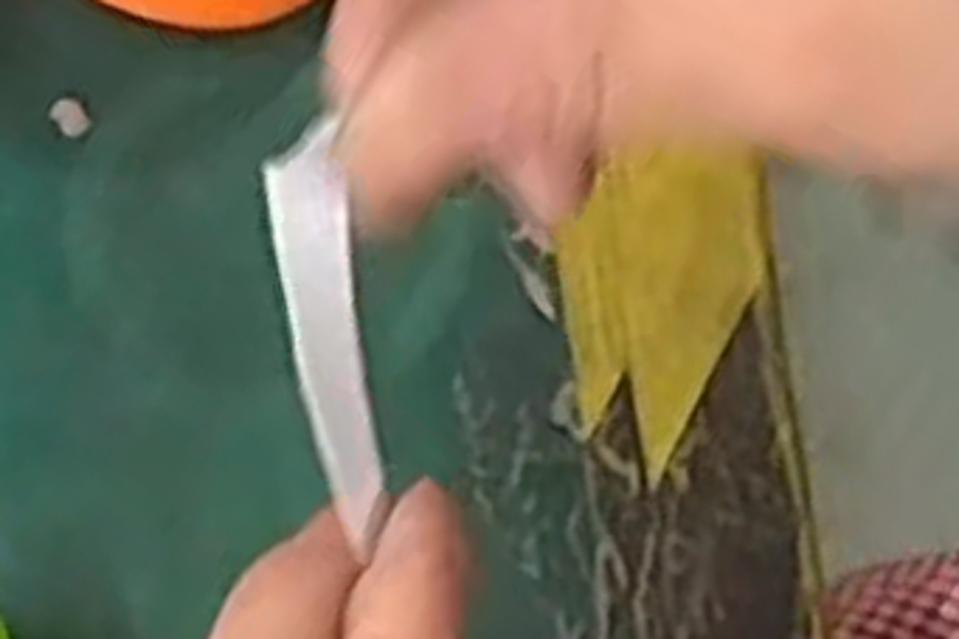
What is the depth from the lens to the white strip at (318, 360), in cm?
21.3
